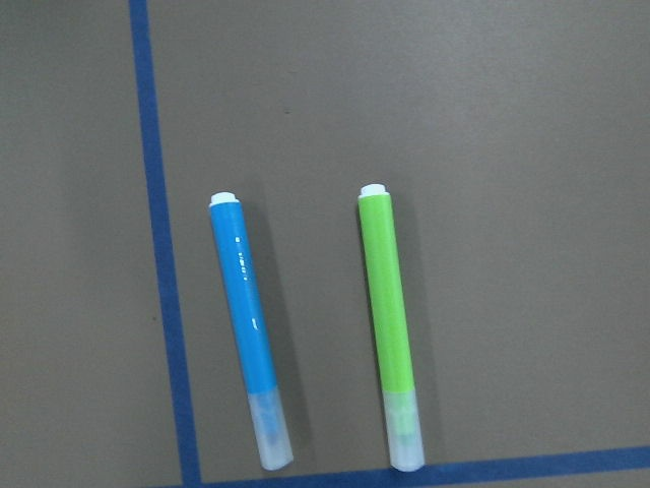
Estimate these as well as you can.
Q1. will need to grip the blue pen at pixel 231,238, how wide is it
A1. 1.5 cm.

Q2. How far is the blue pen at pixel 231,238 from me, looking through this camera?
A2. 22.5 cm.

